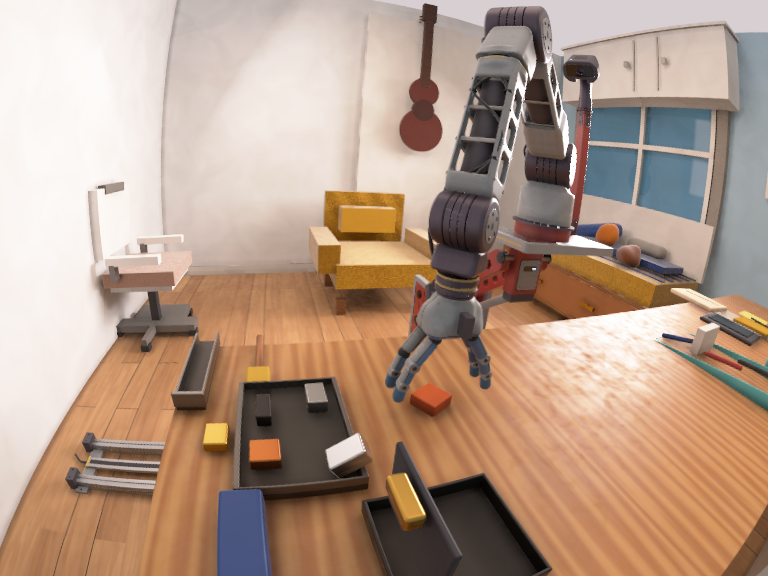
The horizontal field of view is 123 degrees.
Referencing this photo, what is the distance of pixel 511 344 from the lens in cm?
77.9

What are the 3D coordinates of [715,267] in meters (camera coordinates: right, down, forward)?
(2.812, -0.174, 2.098)

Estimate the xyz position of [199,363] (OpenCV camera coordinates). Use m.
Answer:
(-0.341, 0.139, 0.589)

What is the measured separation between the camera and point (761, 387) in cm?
54.6

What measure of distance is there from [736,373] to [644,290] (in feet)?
5.250

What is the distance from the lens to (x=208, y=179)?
118.24 inches

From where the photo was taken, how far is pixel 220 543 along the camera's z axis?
0.836ft

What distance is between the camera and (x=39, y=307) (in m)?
1.074

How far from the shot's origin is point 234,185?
310.1 cm

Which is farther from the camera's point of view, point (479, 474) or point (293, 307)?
point (293, 307)

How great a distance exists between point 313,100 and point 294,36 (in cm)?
70.3

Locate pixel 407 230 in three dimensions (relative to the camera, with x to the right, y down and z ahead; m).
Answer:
(0.218, -0.533, 3.277)

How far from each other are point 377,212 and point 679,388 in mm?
2811

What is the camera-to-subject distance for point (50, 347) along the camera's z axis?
114.2 centimetres

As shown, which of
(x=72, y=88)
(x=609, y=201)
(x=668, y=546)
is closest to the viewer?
(x=668, y=546)

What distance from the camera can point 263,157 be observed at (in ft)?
10.151

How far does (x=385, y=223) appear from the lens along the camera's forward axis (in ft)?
10.521

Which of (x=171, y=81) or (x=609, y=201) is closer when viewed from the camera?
(x=171, y=81)

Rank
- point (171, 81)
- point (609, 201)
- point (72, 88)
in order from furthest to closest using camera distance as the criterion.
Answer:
point (609, 201) > point (171, 81) > point (72, 88)

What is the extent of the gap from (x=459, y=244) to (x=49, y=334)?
72.01 inches

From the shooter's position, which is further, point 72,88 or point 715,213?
point 715,213

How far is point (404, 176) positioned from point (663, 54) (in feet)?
9.311

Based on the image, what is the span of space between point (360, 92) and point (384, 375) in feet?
10.666
